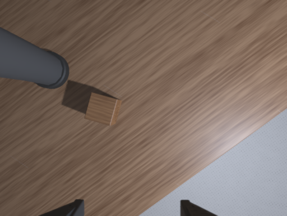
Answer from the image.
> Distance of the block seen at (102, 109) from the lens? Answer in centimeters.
36.1 cm
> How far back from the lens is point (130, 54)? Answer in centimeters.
41.9 cm
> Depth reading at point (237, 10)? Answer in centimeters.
40.8 cm
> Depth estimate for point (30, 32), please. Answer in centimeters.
43.0 cm
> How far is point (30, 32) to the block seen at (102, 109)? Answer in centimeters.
28.8 cm
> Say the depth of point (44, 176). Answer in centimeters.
42.6 cm
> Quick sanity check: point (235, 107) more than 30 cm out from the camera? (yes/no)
yes
